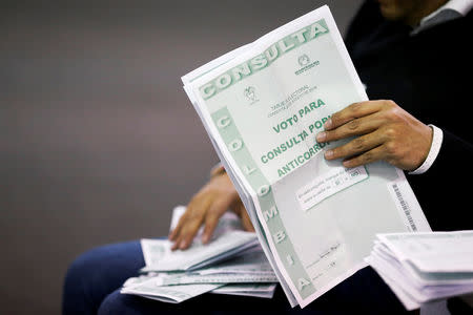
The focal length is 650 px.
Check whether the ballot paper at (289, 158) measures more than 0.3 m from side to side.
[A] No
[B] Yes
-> A
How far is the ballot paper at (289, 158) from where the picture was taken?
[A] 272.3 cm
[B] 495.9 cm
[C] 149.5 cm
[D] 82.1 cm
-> D
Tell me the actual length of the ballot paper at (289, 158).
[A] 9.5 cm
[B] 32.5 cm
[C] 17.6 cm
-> B
